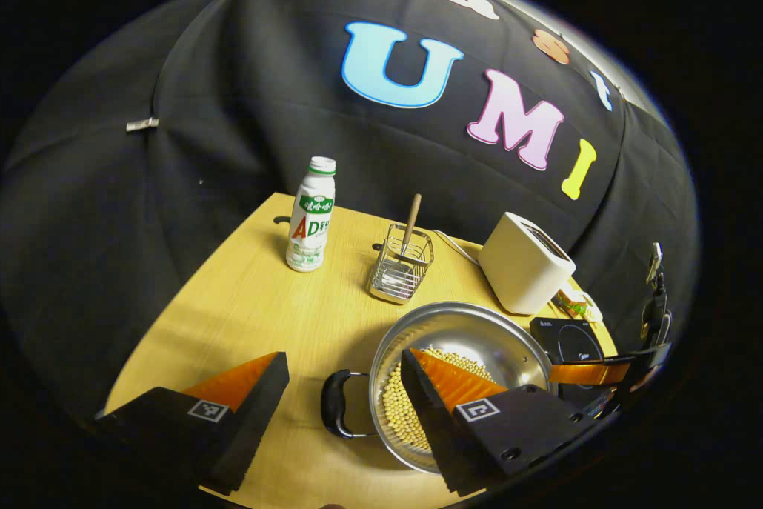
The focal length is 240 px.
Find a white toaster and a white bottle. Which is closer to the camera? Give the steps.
White toaster: at (527, 265), depth ≈ 37.1 cm
White bottle: at (312, 204), depth ≈ 32.1 cm
Depths: 32.1 < 37.1
Closer: white bottle
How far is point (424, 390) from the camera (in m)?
0.094
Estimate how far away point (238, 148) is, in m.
0.578
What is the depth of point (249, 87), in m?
0.475
